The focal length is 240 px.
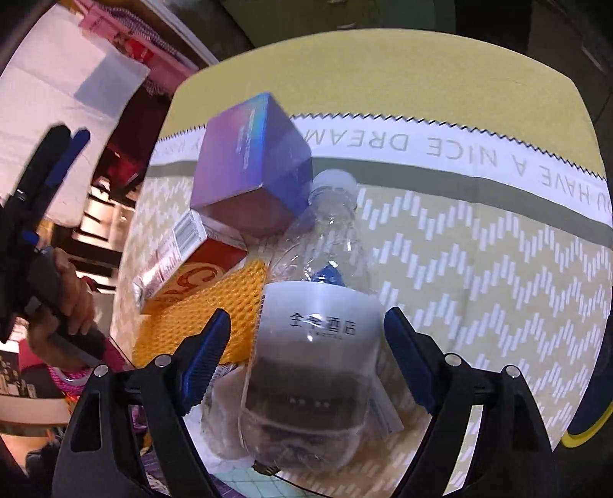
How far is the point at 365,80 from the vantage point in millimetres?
185

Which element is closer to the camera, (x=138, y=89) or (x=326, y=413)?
(x=326, y=413)

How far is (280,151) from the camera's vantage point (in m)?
0.14

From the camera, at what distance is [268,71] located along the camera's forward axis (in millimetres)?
235

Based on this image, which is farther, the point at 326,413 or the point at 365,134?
the point at 365,134

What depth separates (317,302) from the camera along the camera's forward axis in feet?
0.32

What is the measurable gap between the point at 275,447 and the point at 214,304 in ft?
0.38

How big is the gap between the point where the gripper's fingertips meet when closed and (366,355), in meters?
0.04

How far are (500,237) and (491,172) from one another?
0.170 feet

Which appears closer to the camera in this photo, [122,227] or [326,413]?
[326,413]

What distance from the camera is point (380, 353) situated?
142mm

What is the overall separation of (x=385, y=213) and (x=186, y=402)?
160mm

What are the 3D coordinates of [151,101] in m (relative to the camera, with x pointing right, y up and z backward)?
(-0.812, 0.810, -0.879)

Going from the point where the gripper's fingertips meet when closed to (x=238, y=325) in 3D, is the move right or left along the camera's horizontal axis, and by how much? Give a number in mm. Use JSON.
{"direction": "left", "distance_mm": 45}

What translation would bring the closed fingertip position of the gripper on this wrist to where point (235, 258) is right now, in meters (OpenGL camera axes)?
(-0.056, 0.032, -0.061)

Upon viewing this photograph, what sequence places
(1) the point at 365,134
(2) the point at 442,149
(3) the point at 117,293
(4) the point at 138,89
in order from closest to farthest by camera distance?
(2) the point at 442,149, (1) the point at 365,134, (3) the point at 117,293, (4) the point at 138,89

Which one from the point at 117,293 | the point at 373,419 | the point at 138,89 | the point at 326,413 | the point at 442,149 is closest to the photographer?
the point at 326,413

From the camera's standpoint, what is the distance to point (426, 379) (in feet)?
0.22

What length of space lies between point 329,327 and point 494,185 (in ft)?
0.53

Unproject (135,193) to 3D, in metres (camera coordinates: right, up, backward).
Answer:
(-0.993, 0.352, -1.119)

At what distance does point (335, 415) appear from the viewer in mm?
82

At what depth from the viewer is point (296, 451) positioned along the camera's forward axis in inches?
2.93

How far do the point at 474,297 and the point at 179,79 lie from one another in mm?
1291

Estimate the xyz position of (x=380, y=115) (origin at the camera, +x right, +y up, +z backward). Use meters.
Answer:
(0.069, 0.122, -0.177)

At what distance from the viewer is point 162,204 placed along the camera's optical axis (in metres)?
0.27

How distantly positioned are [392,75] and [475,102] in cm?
8.6

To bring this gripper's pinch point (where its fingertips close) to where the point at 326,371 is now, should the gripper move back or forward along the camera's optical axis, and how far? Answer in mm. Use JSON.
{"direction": "back", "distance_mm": 41}
